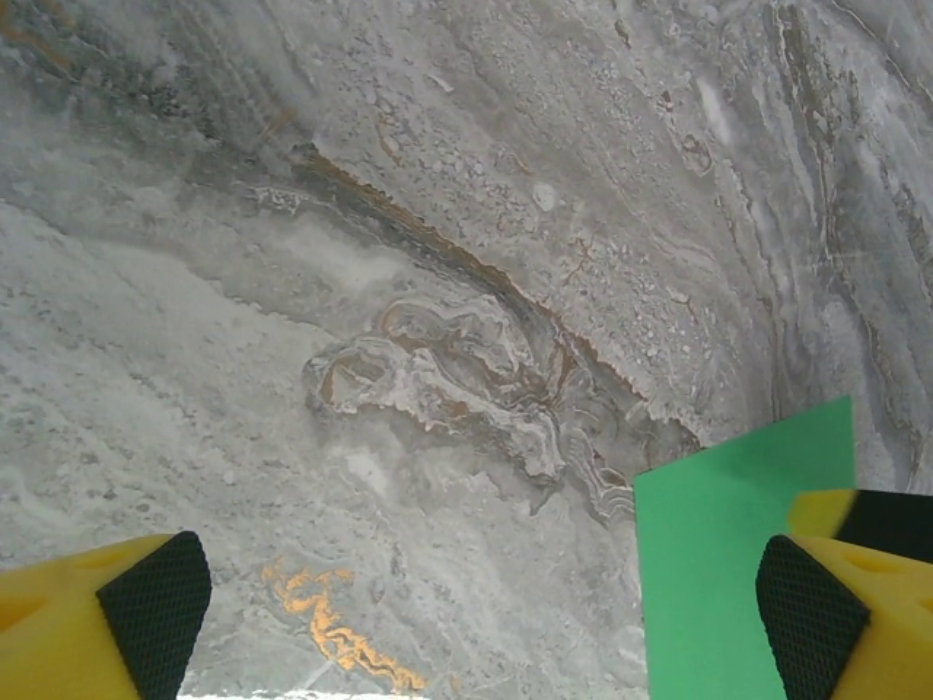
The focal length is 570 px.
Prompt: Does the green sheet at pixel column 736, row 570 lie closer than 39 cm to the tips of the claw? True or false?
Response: true

